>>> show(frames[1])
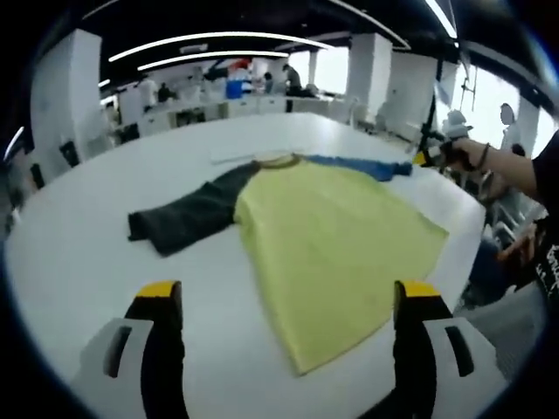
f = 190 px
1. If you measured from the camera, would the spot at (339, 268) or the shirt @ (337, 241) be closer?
the spot at (339, 268)
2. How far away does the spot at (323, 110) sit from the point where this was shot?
105.6 inches
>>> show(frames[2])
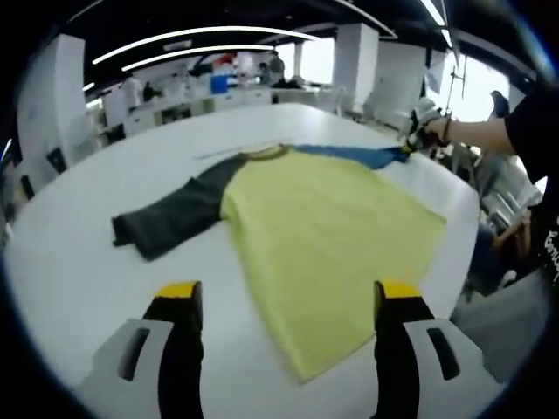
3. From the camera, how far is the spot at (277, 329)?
5.8 inches
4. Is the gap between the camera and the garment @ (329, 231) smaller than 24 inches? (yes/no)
yes
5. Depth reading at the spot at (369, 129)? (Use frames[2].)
28.7 inches
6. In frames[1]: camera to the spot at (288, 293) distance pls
7.6 inches
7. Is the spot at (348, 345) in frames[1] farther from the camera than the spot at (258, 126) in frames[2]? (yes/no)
no
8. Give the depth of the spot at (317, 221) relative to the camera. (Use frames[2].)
10.3 inches
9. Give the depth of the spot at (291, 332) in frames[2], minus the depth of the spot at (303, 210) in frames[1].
-6.5 inches
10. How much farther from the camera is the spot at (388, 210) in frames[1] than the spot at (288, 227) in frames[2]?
2.9 inches
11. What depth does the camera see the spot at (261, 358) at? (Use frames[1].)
5.2 inches
